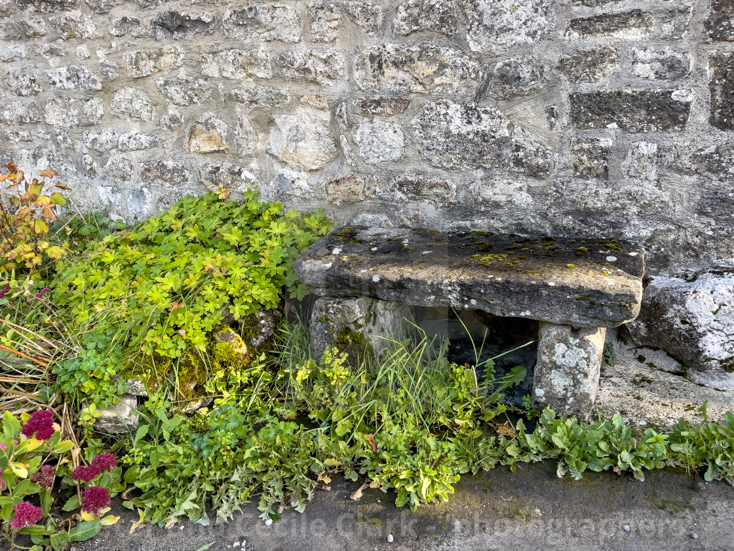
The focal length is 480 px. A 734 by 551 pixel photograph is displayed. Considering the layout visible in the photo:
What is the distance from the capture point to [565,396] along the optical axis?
6.57 ft

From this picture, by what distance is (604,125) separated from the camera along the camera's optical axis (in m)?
2.24

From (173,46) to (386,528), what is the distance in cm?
271

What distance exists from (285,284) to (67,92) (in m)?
2.01

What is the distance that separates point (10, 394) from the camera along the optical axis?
204cm

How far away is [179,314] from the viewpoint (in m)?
2.19

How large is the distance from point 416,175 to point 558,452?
149 cm

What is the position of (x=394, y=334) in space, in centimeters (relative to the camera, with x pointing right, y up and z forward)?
(14, -30, 245)

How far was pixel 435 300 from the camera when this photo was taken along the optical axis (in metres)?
2.03

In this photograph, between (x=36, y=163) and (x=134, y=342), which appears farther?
(x=36, y=163)

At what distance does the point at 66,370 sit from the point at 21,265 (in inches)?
46.2

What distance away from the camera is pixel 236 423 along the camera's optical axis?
1993 mm

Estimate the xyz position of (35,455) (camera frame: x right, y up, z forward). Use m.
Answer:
(-1.24, -0.67, 1.81)

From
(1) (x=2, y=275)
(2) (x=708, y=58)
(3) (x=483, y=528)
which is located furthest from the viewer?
(1) (x=2, y=275)

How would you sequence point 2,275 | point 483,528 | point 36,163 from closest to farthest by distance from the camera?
point 483,528 < point 2,275 < point 36,163

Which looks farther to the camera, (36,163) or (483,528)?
(36,163)

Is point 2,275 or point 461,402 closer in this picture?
point 461,402

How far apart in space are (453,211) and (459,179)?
0.17m

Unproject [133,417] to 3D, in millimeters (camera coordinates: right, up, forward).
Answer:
(-1002, -609, 2076)

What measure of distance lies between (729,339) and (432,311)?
4.43 ft

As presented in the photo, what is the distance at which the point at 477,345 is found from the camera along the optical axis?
2.67 metres

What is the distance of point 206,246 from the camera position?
8.73ft

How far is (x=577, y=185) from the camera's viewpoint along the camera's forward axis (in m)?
2.36
